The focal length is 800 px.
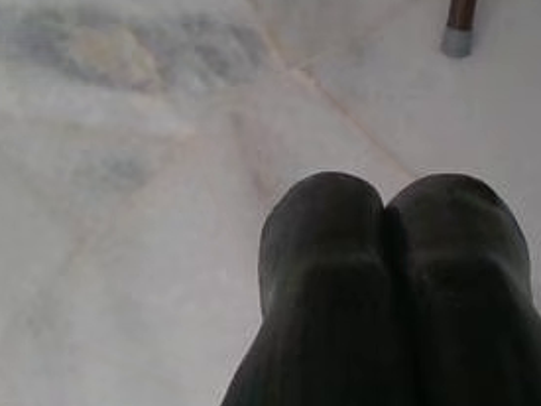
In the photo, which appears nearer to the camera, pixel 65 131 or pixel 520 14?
pixel 520 14

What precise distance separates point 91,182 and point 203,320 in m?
0.169

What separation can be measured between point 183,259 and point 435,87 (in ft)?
0.866

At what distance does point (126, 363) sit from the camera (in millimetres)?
730

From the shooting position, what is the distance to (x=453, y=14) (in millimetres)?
631

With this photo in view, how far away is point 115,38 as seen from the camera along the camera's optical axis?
0.769 m

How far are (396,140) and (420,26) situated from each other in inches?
3.93

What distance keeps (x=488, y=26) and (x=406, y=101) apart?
0.302 feet

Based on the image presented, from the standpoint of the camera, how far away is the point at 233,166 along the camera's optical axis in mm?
716

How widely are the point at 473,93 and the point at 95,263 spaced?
368 mm

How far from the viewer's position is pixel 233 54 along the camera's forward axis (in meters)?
0.728

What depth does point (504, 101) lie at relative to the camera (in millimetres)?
649

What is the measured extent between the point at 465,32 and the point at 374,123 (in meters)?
0.106

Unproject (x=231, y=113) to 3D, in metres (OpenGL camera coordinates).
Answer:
(-0.034, 0.080, -0.722)

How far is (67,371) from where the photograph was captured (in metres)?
0.748

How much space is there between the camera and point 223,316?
2.315 feet

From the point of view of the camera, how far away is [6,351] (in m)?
0.770

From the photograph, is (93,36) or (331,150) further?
(93,36)

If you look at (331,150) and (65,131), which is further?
(65,131)

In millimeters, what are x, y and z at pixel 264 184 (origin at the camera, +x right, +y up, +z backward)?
(-4, 16, -705)

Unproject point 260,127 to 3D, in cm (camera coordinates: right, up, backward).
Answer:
(-0.7, 6.6, -71.2)
